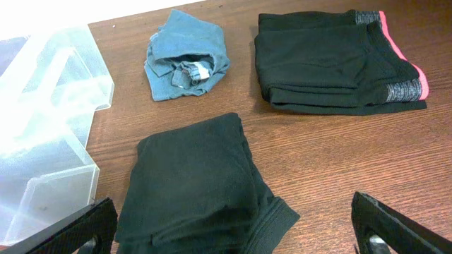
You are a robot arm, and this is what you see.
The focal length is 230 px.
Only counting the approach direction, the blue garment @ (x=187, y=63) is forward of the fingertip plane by 24.5 cm.
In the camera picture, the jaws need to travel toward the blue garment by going up.
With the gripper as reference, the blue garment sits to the left.
